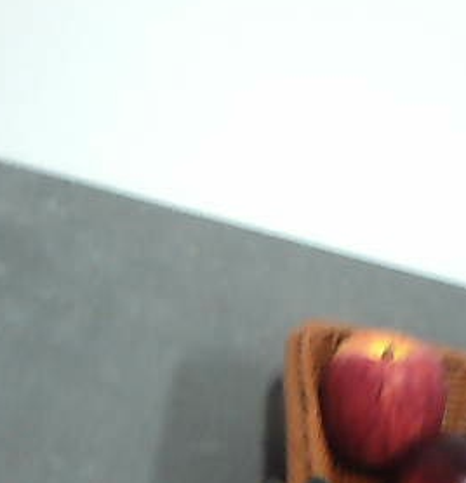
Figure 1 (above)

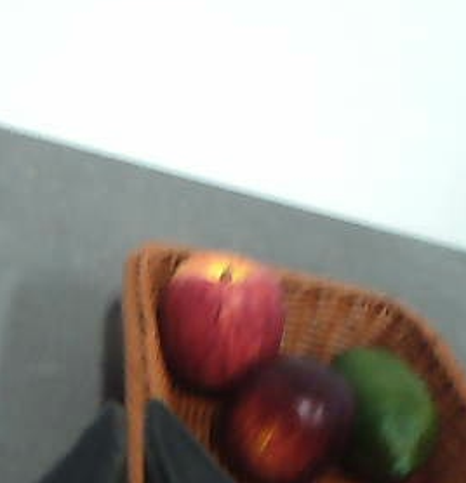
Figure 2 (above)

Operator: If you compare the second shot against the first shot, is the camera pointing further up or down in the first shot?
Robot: Up.
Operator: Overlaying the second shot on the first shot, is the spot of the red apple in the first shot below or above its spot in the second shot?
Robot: Below.
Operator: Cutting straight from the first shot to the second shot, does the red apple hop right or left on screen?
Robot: Left.
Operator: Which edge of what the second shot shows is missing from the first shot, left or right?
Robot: Right.
